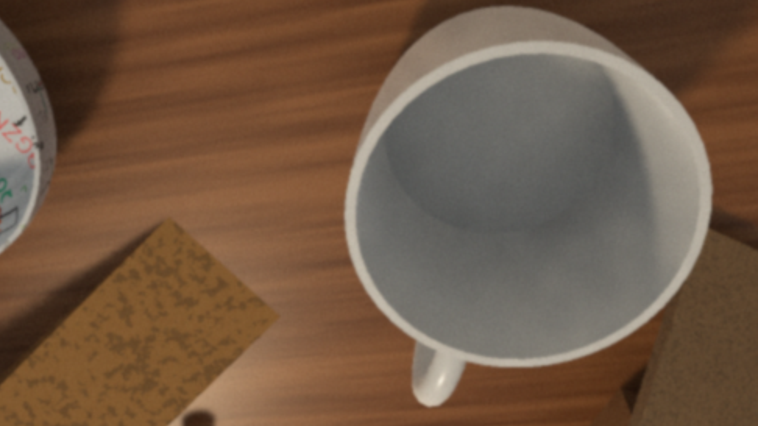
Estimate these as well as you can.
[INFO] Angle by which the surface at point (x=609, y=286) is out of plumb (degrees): 1
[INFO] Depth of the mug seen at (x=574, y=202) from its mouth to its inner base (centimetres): 7.2
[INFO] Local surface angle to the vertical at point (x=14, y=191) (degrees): 49
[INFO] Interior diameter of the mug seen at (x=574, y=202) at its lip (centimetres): 8.6
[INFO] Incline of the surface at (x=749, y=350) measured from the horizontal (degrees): 37
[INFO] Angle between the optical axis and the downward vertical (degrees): 25
